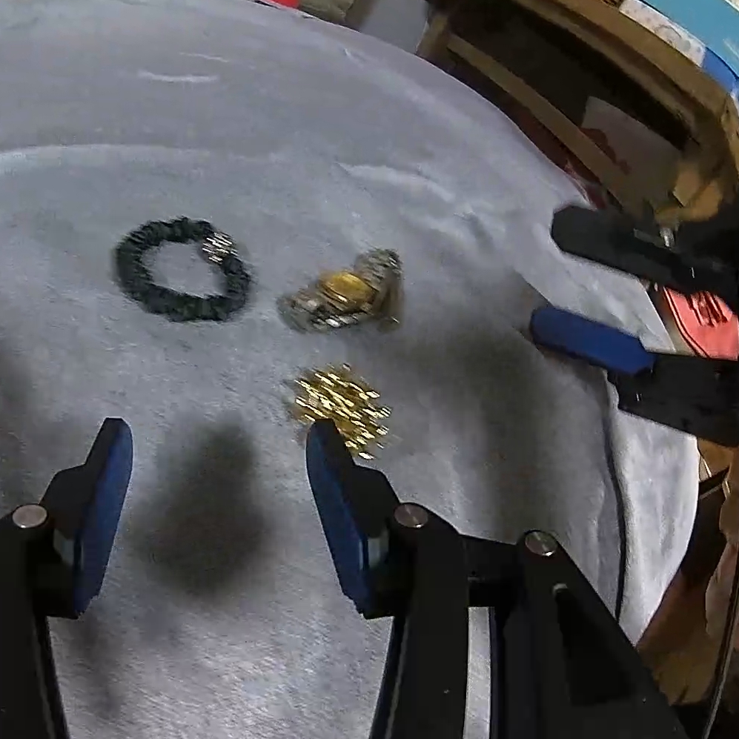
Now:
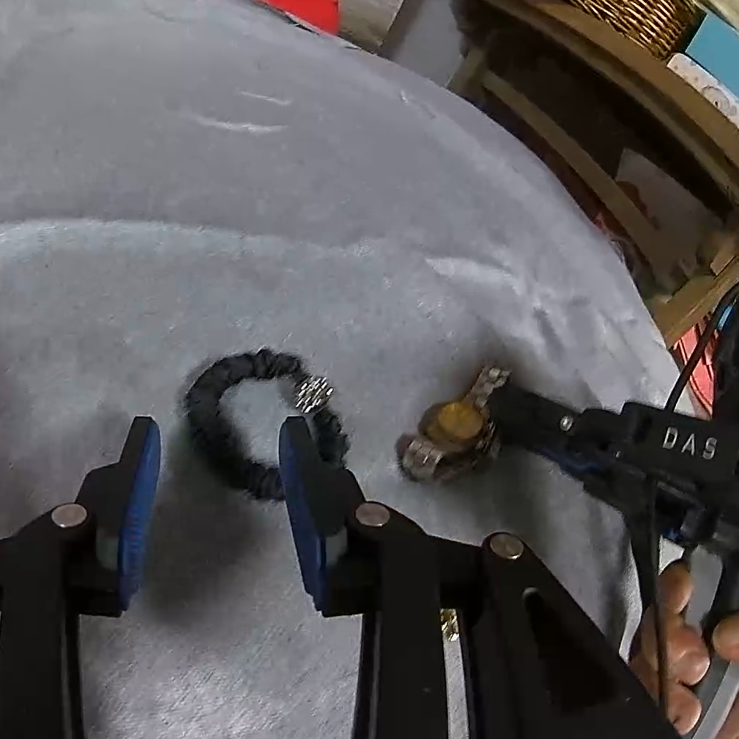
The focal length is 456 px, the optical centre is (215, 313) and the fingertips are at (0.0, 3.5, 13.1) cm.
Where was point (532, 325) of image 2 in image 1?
[459, 226]
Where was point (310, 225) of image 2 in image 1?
[235, 143]
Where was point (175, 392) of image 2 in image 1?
[109, 252]
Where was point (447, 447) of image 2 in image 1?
[328, 302]
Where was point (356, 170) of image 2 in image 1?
[286, 105]
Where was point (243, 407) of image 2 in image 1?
[163, 260]
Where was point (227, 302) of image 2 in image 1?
[158, 194]
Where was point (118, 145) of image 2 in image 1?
[80, 97]
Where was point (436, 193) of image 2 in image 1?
[363, 121]
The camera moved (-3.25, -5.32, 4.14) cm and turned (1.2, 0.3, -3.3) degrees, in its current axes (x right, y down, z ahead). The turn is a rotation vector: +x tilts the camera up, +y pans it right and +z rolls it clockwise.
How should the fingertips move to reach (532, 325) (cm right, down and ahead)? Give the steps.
In image 1: (459, 226)
Lens distortion: too large to triangulate
Estimated depth ≈ 24.0 cm
Right of the camera ≈ 20.3 cm
Down from the camera ≈ 0.8 cm
From the fingertips = (right, down, depth) − fingertips = (20.3, 0.8, 24.0) − (0.0, 3.5, 13.1) = (20.3, -2.7, 10.9) cm
Would the fingertips close on that exact spot? no
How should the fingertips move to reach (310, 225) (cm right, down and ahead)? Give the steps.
In image 1: (235, 143)
Lens distortion: too large to triangulate
Estimated depth ≈ 23.0 cm
Right of the camera ≈ 4.9 cm
Down from the camera ≈ -4.6 cm
From the fingertips = (right, down, depth) − fingertips = (4.9, -4.6, 23.0) − (0.0, 3.5, 13.1) = (4.9, -8.1, 9.9) cm
Would the fingertips close on that exact spot? no
